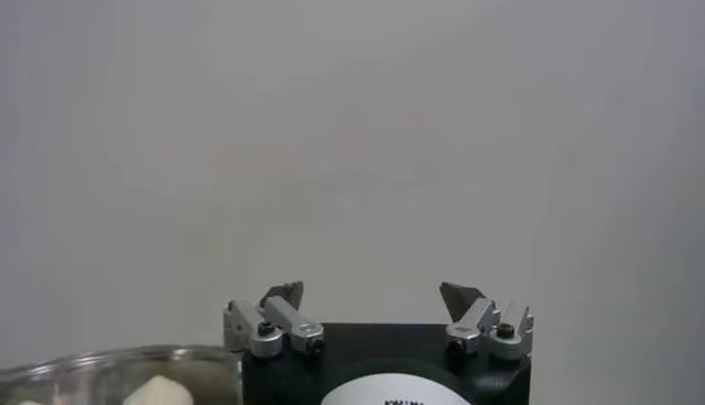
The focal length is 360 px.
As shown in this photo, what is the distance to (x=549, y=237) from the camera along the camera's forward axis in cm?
54.8

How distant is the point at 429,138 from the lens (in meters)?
0.597

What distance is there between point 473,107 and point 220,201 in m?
0.467

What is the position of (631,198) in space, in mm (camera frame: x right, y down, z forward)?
(412, -8, 534)

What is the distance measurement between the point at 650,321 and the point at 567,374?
5.48 inches

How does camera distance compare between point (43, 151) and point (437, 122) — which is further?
point (43, 151)

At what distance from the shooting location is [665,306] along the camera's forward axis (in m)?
0.512

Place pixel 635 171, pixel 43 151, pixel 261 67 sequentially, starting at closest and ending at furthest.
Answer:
1. pixel 635 171
2. pixel 261 67
3. pixel 43 151

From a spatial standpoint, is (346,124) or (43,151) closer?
(346,124)

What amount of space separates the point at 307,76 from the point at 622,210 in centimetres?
55.0

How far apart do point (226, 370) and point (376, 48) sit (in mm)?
541

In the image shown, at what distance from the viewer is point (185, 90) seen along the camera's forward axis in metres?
0.683

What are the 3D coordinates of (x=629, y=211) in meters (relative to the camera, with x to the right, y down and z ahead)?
(0.407, 0.011, 0.533)

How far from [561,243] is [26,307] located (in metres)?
0.982

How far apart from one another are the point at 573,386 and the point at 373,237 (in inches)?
14.28

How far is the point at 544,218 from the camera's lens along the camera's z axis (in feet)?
1.811

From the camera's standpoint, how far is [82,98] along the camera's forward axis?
0.714 m

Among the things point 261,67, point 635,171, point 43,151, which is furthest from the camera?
point 43,151

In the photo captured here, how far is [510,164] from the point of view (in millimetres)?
569

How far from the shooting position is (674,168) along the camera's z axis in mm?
529

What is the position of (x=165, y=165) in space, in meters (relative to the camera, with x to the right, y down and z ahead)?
(-0.362, -0.073, 0.681)

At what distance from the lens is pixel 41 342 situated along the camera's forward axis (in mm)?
687

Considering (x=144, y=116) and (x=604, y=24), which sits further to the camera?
(x=144, y=116)
